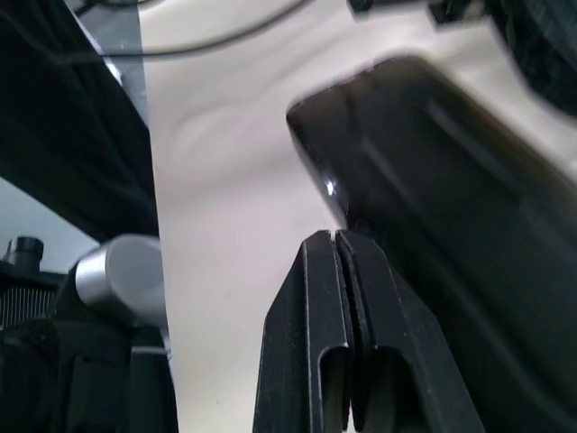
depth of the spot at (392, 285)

Roughly 6.8 cm from the viewpoint.

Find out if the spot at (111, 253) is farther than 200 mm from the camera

Yep.

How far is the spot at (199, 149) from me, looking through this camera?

Estimated at 23.8 cm.

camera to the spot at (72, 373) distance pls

Maybe 28.2 cm.

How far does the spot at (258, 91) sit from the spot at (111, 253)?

22.9 cm or so.

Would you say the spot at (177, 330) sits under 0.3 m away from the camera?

Yep.

